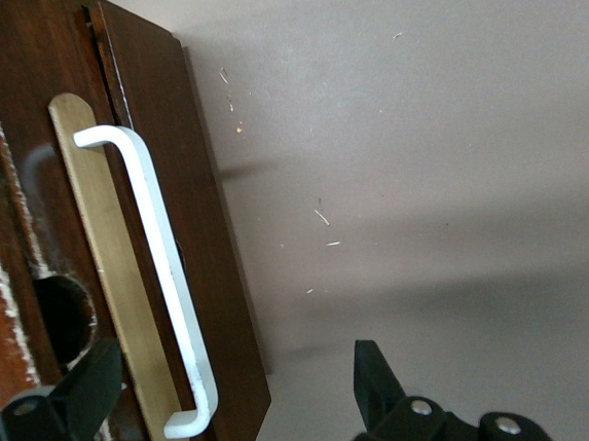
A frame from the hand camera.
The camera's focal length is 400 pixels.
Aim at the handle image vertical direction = down
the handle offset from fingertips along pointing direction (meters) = 0.033
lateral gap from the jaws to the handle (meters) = 0.029 to the left
